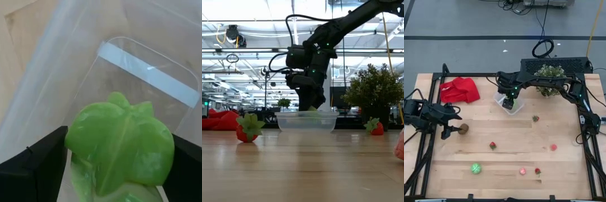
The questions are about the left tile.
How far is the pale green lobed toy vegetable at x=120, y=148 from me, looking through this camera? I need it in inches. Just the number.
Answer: 3
